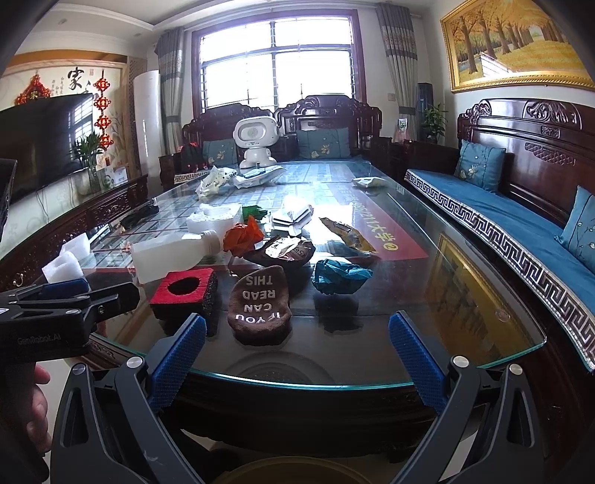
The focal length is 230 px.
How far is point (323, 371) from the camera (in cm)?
16.8
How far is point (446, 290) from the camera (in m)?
0.238
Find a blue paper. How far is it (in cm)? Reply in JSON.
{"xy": [333, 276], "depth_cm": 22.6}
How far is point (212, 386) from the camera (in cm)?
16.4
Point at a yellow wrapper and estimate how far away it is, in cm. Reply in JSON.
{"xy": [350, 236], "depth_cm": 33.0}
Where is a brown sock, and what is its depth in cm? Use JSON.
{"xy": [259, 315], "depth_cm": 22.0}
